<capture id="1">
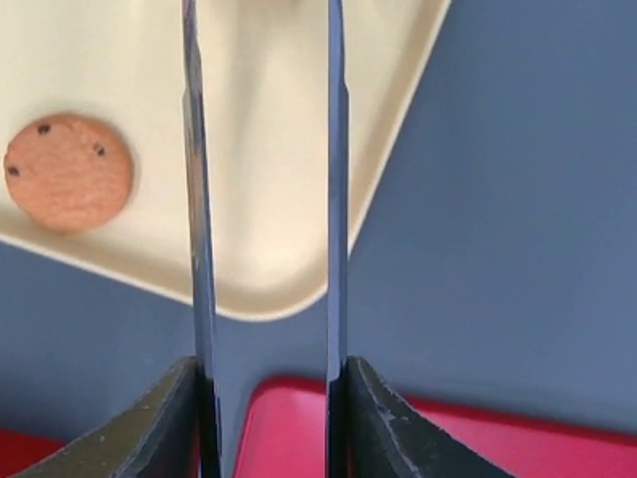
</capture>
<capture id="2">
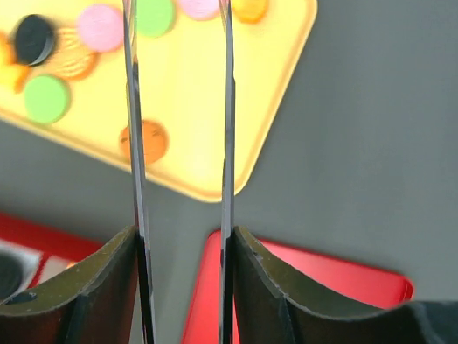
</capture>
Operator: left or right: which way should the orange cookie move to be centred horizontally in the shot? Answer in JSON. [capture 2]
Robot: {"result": "right"}
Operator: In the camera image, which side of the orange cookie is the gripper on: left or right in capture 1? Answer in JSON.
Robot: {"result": "right"}
